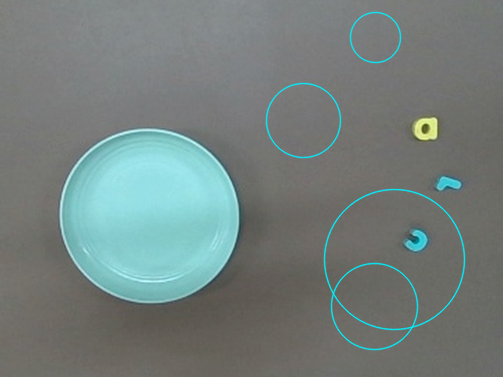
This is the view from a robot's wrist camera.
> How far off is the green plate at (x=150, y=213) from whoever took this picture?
61 cm or so.
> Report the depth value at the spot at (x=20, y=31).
Its depth is about 56 cm.
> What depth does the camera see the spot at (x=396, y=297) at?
66 cm or so.
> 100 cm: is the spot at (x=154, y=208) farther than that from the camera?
No.
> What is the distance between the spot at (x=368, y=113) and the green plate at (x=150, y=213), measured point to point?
Best guess: 27 cm.
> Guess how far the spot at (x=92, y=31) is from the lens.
The spot at (x=92, y=31) sits about 57 cm away.
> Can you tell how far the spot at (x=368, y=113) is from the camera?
Approximately 61 cm.
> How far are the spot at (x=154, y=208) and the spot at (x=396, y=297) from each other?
~30 cm
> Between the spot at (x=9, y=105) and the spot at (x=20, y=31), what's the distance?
About 8 cm.
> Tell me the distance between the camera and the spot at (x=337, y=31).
Estimated at 60 cm.
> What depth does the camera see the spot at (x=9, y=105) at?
I'd estimate 58 cm.
